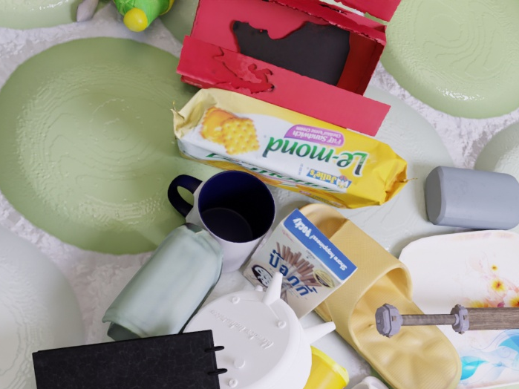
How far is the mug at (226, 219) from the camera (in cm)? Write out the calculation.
Endpoints: (178, 175), (244, 262)
True span ≈ 11.4 cm
Span in the image = sqrt((244 - 178)^2 + (262 - 175)^2) = 109 px
Focal length ≈ 680 px
Distance = focal length * true span / span in the image = 680 * 11.4 / 109 = 71.1 cm
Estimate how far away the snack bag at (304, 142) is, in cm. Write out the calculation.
Endpoints: (172, 110), (404, 185)
True span ≈ 25.7 cm
Span in the image = sqrt((404 - 172)^2 + (185 - 110)^2) = 244 px
Distance = focal length * true span / span in the image = 680 * 25.7 / 244 = 71.6 cm
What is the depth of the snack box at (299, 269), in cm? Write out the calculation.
Endpoints: (267, 236), (328, 296)
True span ≈ 8.6 cm
Span in the image = sqrt((328 - 267)^2 + (296 - 236)^2) = 86 px
Distance = focal length * true span / span in the image = 680 * 8.6 / 86 = 68.0 cm
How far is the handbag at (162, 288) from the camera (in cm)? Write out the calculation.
Endpoints: (204, 229), (113, 340)
True span ≈ 14.1 cm
Span in the image = sqrt((204 - 113)^2 + (340 - 229)^2) = 144 px
Distance = focal length * true span / span in the image = 680 * 14.1 / 144 = 66.6 cm
